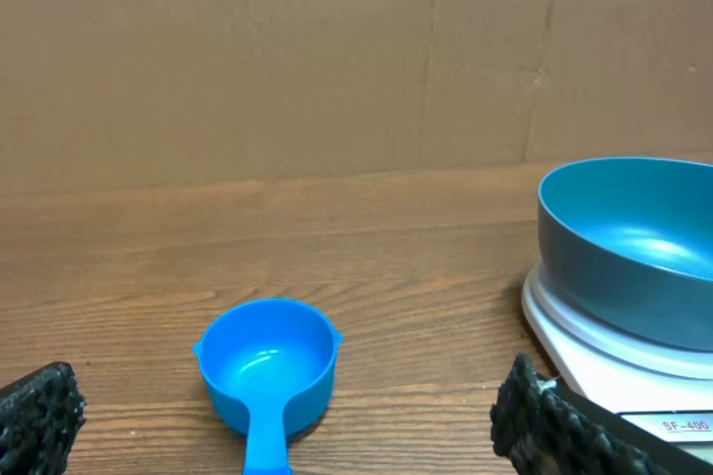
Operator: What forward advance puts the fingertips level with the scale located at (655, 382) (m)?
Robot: 0.124m
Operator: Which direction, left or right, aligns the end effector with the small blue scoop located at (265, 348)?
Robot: Left
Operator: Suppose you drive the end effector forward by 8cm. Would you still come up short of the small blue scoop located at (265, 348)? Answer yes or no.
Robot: Yes
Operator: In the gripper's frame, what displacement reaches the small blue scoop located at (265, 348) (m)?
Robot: Left by 0.022m / down by 0.143m / forward by 0.179m
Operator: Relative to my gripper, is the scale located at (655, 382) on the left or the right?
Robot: Right
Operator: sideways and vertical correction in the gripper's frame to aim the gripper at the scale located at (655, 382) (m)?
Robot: Right by 0.214m / down by 0.122m
